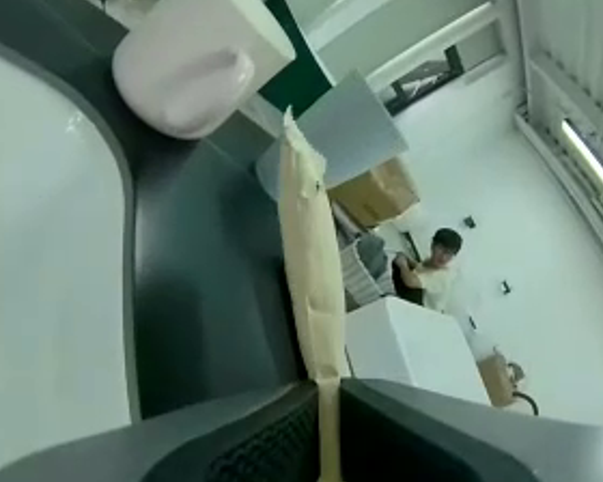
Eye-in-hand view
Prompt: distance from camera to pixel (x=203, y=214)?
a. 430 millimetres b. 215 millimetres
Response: b

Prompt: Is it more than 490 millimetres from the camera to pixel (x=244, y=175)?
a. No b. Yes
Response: a

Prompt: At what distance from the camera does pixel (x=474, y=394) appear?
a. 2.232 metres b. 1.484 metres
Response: b

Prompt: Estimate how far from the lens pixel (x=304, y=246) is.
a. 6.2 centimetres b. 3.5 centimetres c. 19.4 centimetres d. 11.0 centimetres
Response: d

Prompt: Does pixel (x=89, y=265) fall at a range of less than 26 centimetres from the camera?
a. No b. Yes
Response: b

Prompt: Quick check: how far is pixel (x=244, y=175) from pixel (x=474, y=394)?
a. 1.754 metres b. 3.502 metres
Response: a

